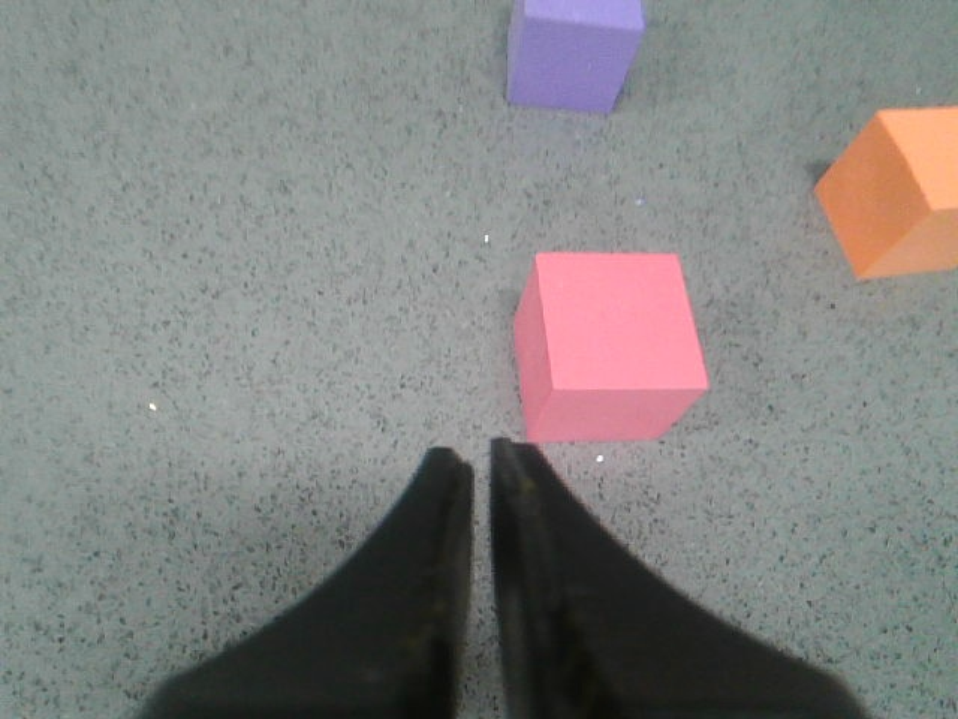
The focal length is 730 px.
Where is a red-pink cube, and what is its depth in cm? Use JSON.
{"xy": [609, 360], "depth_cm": 27.7}
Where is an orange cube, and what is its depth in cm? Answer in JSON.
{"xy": [886, 195], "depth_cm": 35.9}
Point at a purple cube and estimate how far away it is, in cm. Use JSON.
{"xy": [574, 48], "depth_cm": 38.1}
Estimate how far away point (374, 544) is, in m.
0.083
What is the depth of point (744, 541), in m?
0.314
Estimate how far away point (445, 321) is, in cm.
34.6
